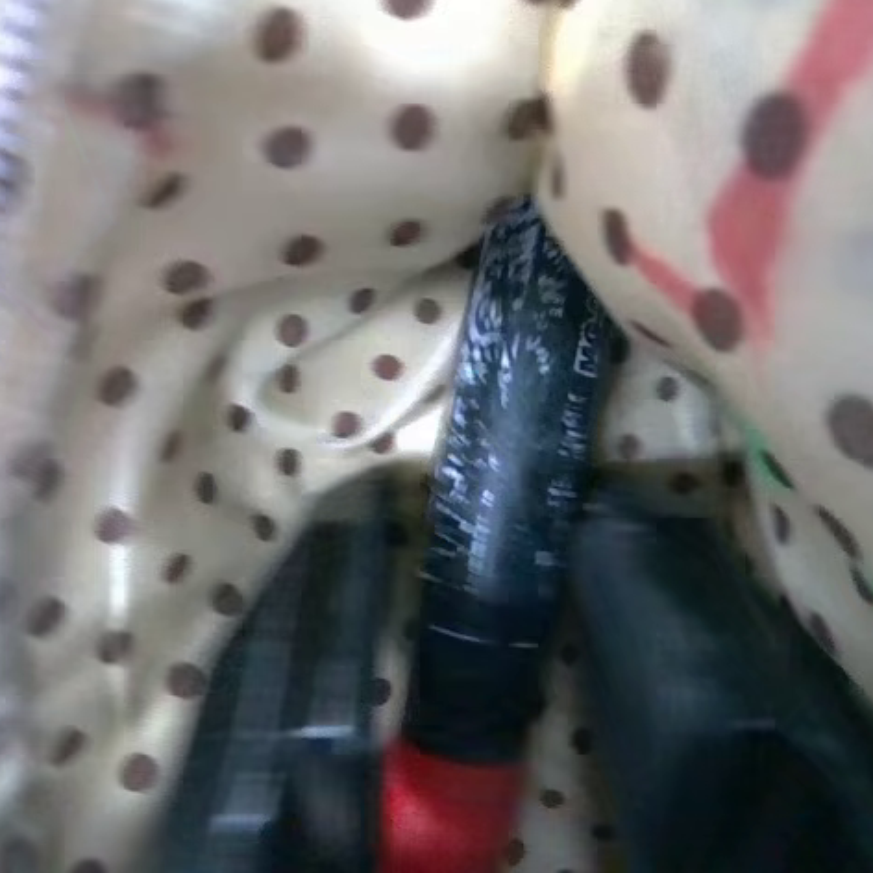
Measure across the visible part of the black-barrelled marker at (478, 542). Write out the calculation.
Actual size ~ 1.7 cm
Edges: (428, 531), (566, 562)
Size in pixels = sqrt((566 - 428)**2 + (562 - 531)**2) = 141 px
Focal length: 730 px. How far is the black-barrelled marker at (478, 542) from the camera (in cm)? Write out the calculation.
Depth = focal length * actual size / size in pixels = 730 * 1.7 / 141 = 8.8 cm
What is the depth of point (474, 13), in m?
0.064
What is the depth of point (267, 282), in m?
0.086
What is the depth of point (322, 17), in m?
0.060
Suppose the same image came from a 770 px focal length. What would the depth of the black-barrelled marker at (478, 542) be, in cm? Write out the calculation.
Depth = focal length * actual size / size in pixels = 770 * 1.7 / 141 = 9.3 cm
